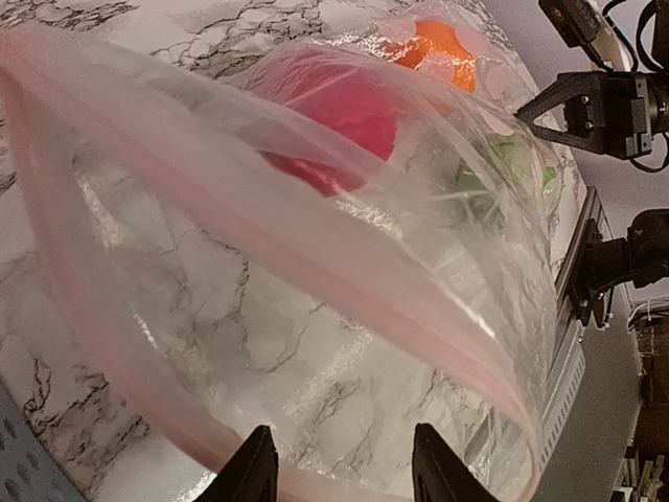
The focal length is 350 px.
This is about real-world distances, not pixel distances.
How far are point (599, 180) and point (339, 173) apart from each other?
605 mm

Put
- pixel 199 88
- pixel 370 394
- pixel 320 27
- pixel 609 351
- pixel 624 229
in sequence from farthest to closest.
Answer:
pixel 624 229
pixel 609 351
pixel 320 27
pixel 370 394
pixel 199 88

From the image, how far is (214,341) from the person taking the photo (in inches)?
6.11

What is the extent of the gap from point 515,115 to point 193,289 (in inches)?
9.93

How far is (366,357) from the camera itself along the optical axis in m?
0.199

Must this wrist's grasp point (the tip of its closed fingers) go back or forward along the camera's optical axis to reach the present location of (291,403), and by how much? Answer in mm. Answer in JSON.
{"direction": "forward", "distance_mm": 76}

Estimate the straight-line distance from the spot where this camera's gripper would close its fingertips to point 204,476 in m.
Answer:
0.093

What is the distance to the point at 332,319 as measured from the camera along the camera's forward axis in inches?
7.55

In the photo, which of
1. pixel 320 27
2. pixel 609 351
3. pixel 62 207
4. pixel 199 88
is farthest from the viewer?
pixel 609 351

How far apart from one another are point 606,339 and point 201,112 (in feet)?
1.992

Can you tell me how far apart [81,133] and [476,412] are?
0.314 meters

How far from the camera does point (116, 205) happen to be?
14.1 centimetres

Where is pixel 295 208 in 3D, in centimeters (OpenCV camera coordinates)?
(-2.4, -2.5, 17.9)

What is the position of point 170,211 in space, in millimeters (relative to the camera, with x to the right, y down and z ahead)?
(-82, -22, 155)

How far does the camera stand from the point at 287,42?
0.702ft

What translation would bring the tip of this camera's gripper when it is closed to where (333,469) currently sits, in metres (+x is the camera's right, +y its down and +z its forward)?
(-0.005, 0.064, 0.080)

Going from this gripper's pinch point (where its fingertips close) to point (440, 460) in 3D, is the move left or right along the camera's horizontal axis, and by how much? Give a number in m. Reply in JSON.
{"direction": "right", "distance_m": 0.022}

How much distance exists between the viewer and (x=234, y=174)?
169 millimetres

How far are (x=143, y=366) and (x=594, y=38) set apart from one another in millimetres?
361

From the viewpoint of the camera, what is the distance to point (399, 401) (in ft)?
0.673

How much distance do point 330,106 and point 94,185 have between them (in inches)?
4.83

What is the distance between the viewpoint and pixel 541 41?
1.489ft

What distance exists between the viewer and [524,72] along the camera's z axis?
1.526 feet

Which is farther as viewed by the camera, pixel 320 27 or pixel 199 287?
pixel 320 27

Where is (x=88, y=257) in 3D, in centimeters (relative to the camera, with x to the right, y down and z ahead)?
(-11.3, 0.0, 13.0)

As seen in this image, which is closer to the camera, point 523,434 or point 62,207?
point 62,207

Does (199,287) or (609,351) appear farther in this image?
(609,351)
